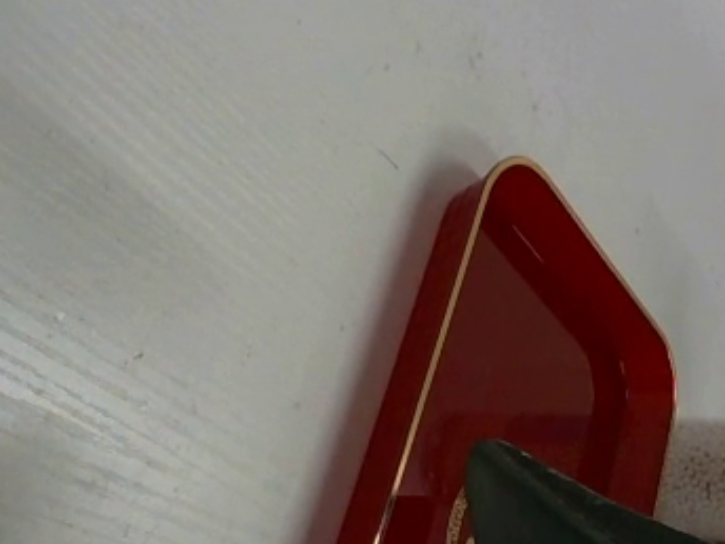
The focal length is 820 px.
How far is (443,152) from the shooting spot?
0.30m

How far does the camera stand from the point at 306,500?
0.751 ft

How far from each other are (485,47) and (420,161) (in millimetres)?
66

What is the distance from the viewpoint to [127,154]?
196 millimetres

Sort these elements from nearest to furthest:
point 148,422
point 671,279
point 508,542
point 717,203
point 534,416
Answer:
point 508,542 < point 148,422 < point 534,416 < point 671,279 < point 717,203

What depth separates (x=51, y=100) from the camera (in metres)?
0.18

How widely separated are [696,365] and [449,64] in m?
0.24

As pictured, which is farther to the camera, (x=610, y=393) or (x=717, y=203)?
(x=717, y=203)

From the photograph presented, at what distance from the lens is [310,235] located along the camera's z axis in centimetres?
24.2

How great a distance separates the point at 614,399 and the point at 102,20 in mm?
271

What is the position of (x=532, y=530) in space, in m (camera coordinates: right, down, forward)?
(0.023, 0.035, 0.113)

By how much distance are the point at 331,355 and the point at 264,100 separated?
0.246 ft

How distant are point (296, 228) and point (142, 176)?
0.05 metres

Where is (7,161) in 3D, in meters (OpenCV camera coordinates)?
(-0.076, -0.024, 0.172)

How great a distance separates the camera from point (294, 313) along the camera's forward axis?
0.23m

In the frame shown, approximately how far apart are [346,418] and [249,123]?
3.54 inches

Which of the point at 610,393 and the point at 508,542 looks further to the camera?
the point at 610,393

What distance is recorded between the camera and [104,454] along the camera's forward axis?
181 millimetres

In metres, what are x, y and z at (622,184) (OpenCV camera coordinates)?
(0.119, -0.039, 0.407)

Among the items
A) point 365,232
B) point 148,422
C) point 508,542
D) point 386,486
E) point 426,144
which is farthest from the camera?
point 426,144

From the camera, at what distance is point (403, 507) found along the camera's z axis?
0.26 metres

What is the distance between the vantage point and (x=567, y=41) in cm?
37.6
